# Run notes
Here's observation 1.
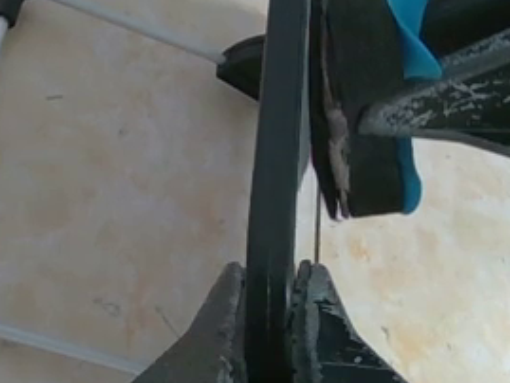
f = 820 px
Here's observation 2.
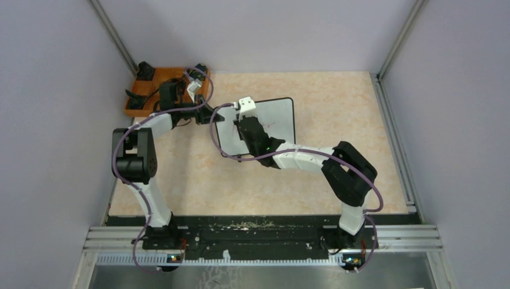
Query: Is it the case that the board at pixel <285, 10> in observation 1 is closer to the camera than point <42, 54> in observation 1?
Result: yes
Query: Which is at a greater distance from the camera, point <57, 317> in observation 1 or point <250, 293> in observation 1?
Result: point <57, 317> in observation 1
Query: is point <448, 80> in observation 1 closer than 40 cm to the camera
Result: yes
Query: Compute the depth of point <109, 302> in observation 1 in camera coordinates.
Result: 30.0 cm
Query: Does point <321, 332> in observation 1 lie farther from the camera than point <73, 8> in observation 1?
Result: no
